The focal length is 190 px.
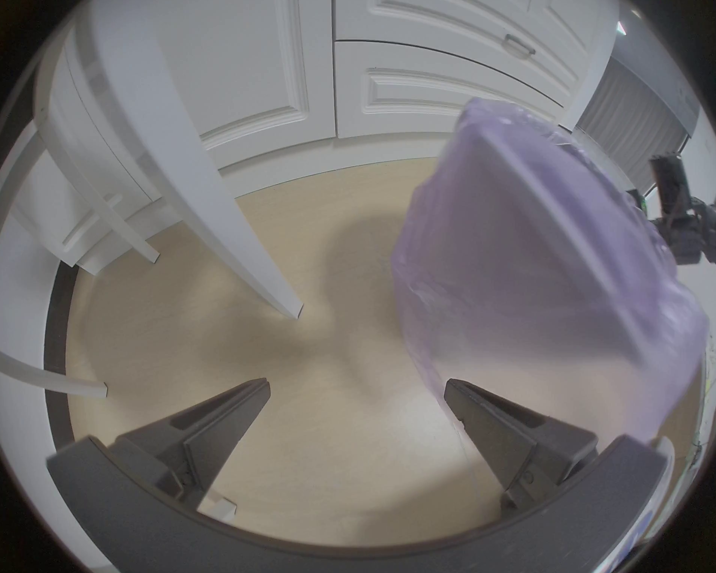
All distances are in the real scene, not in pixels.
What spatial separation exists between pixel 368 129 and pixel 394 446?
54.1cm

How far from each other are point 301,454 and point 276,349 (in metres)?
0.147

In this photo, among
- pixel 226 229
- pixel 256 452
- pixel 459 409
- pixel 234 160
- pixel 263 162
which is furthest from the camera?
pixel 263 162

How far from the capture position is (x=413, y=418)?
0.224 meters

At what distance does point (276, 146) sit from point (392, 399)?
1.510 ft

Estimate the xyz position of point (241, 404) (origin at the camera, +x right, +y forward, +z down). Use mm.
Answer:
(-49, 67, 50)

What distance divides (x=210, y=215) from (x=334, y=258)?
230 millimetres

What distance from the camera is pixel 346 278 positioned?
29.9 cm

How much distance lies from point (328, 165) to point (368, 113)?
139 millimetres

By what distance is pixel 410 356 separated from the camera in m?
0.256

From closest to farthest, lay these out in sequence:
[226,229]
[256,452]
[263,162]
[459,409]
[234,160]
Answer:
[459,409] < [226,229] < [256,452] < [234,160] < [263,162]

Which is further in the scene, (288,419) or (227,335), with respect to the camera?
(227,335)

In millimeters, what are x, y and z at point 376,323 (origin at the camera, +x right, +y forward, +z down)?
(27, 273, 52)

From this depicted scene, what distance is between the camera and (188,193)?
0.068 metres

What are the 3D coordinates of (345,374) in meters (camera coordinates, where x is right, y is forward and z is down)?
(-0.017, 0.245, 0.116)

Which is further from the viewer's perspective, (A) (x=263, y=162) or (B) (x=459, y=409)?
(A) (x=263, y=162)

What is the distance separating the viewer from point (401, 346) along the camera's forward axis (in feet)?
0.857

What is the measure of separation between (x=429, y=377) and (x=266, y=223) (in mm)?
379

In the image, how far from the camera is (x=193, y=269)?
11.59 inches

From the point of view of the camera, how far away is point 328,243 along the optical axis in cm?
32.4

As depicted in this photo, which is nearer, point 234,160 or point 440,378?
point 440,378

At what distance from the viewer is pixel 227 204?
94 millimetres

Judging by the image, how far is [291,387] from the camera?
23.5 centimetres
